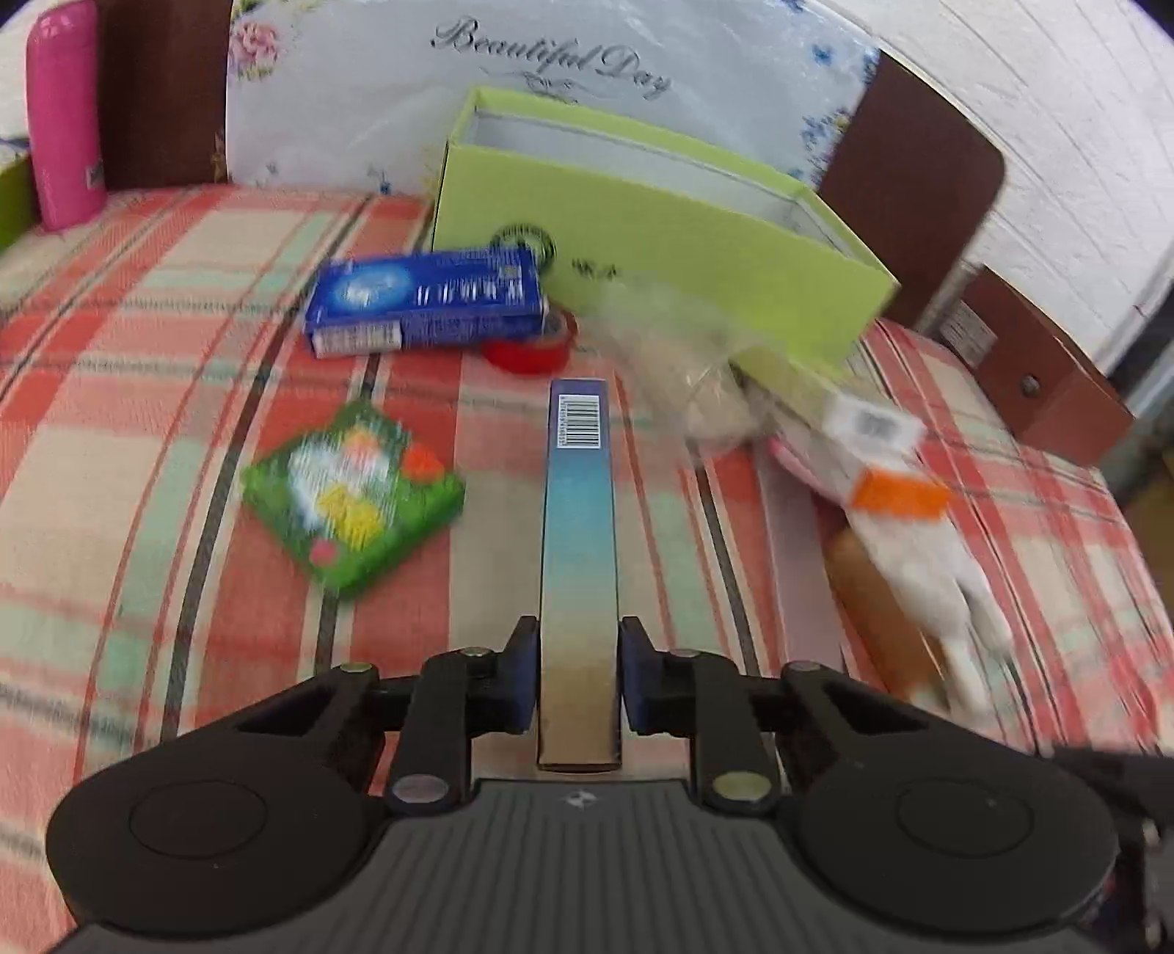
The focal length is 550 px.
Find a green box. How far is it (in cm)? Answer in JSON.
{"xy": [605, 194], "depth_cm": 23.9}
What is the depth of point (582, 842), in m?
0.053
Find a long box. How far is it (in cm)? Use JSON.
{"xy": [580, 604], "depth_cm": 13.7}
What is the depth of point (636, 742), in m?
0.167
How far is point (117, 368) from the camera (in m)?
0.186
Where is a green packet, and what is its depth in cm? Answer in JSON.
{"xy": [352, 494], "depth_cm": 17.4}
